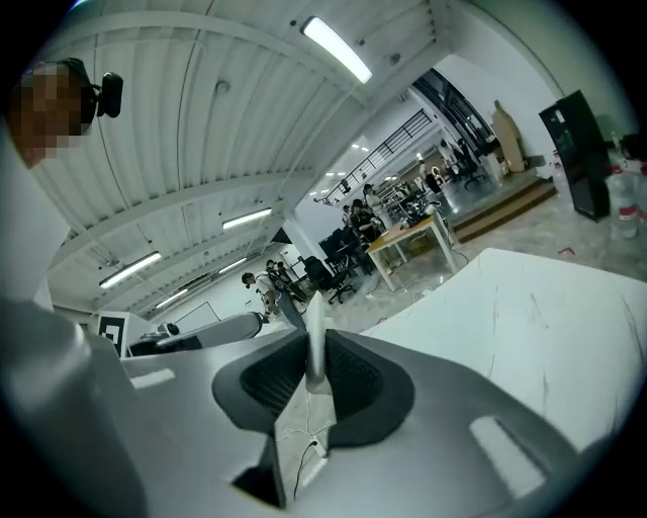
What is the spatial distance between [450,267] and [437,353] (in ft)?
6.31

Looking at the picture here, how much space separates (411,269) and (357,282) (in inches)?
53.86

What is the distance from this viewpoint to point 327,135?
253.8cm

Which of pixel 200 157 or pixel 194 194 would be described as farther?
pixel 194 194

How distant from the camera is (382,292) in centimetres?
233.6

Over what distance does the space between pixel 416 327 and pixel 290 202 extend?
4411 mm

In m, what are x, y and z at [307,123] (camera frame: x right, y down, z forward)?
(-0.207, -2.118, 2.002)

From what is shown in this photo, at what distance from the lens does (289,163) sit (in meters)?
2.77

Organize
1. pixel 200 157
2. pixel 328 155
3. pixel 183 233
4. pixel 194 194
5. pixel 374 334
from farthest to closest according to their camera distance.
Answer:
pixel 328 155 → pixel 183 233 → pixel 194 194 → pixel 200 157 → pixel 374 334

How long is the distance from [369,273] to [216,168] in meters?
3.54

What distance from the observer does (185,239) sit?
8.417 feet

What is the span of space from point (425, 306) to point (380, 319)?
1470 mm

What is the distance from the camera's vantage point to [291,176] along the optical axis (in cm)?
312.4

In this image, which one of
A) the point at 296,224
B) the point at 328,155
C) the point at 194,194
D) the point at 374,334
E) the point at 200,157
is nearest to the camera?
the point at 374,334

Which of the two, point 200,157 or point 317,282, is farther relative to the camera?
point 317,282

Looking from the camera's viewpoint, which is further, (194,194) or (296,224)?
(296,224)

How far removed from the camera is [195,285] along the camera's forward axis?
13.687 ft

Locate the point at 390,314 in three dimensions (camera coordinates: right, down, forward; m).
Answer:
(0.869, 0.722, 1.738)

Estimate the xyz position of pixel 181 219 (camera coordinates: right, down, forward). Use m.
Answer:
(-2.365, -0.629, 2.032)

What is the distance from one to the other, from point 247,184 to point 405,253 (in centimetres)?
328.9

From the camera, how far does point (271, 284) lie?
237.3 centimetres

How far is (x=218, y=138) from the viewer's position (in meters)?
1.34

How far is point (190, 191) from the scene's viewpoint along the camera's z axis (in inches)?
65.31
